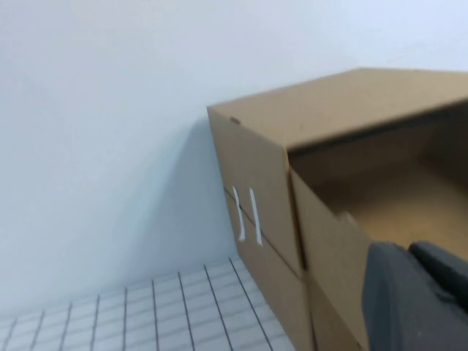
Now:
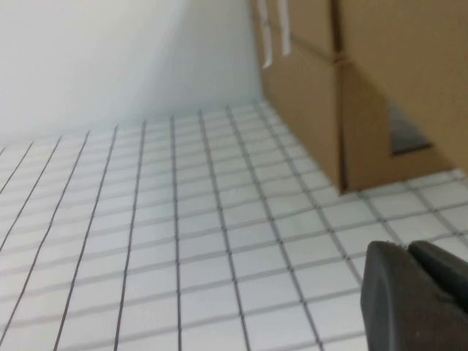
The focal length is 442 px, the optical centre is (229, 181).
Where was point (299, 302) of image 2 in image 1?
out of view
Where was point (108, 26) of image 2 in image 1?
[91, 210]
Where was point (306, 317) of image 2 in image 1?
out of view
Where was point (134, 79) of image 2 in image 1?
[116, 252]
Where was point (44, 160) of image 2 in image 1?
[28, 344]
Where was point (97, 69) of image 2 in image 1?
[80, 246]
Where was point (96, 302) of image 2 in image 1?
out of view
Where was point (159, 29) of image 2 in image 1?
[139, 208]
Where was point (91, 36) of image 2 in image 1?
[75, 219]
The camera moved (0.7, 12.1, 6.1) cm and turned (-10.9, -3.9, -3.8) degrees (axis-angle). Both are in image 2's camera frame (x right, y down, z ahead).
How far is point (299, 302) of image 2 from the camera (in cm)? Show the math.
Same point in image 1: out of view, so can't triangulate
Depth ≈ 33.2 cm
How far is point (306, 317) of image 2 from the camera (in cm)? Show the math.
Same point in image 1: out of view, so can't triangulate
Depth ≈ 31.9 cm
